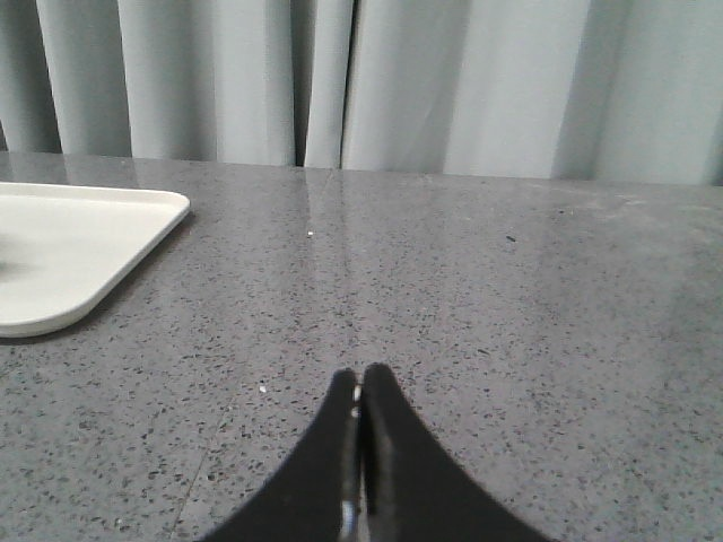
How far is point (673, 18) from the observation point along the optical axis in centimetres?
54.7

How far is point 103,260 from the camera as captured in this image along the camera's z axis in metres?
0.380

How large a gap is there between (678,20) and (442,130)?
0.819 ft

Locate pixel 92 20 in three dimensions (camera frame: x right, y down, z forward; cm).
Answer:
(-29.7, -25.9, 60.6)

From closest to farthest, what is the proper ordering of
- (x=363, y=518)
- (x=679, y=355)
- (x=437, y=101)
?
(x=363, y=518) → (x=679, y=355) → (x=437, y=101)

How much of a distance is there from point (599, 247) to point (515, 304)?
0.424 feet

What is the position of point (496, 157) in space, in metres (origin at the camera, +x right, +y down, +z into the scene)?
(0.146, -0.113, 0.616)

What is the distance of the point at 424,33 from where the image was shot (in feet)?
1.872

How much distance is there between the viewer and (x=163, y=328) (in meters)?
0.305

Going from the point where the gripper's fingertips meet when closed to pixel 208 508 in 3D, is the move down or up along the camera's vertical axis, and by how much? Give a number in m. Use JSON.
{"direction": "down", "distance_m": 0.056}

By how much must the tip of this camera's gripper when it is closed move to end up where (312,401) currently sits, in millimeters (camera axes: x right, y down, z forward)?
(-25, 33, 135)

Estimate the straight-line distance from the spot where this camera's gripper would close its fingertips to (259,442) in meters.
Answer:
0.126

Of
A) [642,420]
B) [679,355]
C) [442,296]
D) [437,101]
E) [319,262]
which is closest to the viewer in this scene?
[642,420]

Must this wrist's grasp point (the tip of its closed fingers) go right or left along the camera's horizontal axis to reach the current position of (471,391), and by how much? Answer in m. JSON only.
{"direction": "right", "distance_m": 0.049}

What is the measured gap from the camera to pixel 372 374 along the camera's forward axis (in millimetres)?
110

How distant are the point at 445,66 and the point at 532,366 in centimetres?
40.0

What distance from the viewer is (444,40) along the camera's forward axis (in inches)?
22.64

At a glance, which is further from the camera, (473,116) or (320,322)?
(473,116)

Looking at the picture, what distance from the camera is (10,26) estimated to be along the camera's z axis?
1.990 feet

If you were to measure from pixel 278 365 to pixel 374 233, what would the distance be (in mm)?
193

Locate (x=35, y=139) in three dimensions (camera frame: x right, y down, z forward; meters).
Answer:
(-0.389, -0.141, 0.659)

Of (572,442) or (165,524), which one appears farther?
(572,442)

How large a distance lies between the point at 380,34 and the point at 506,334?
371mm

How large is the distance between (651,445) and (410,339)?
0.121 m

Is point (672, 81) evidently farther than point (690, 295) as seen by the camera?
Yes

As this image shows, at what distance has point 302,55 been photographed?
1.948ft

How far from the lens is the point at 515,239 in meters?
0.439
